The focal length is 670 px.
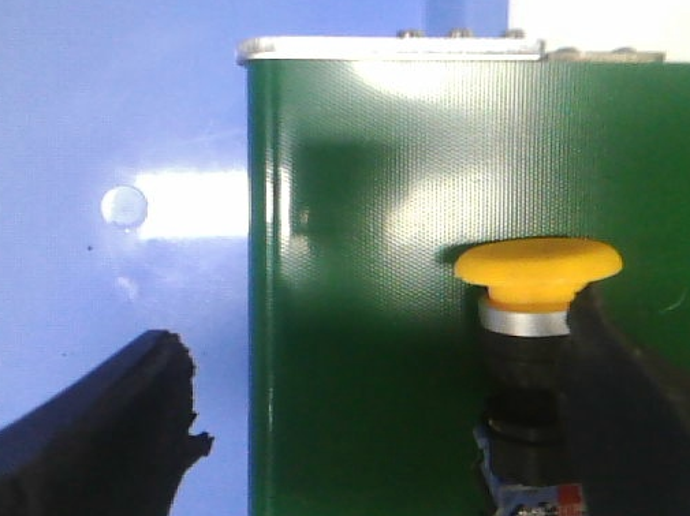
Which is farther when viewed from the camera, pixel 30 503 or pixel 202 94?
pixel 202 94

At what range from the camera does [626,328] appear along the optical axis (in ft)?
0.591

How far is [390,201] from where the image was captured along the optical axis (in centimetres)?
17.7

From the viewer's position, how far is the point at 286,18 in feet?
0.778

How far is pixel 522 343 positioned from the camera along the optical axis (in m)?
0.166

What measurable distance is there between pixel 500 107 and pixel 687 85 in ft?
0.167

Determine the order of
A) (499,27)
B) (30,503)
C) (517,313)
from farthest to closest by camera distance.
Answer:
(499,27) > (517,313) > (30,503)

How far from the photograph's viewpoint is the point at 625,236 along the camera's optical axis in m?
0.178

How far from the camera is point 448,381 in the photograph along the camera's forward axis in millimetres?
181

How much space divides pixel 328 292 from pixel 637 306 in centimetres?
8.3

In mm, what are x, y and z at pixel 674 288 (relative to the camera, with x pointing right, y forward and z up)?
(89, 179, -8)

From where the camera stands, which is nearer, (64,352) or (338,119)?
(338,119)

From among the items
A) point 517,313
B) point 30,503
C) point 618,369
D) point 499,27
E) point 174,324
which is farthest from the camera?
point 174,324

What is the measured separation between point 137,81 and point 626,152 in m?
0.167

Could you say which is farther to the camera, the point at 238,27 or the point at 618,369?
the point at 238,27

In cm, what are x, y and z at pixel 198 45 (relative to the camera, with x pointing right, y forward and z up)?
(-5.2, 23.9, 7.6)

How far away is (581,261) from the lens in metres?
0.167

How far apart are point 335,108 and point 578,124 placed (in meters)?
0.066

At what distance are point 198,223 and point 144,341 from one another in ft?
0.454

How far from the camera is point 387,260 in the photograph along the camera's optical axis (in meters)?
0.179

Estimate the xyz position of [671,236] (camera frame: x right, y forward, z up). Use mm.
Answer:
(88, 178, 6)

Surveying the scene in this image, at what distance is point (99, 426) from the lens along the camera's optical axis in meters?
0.089
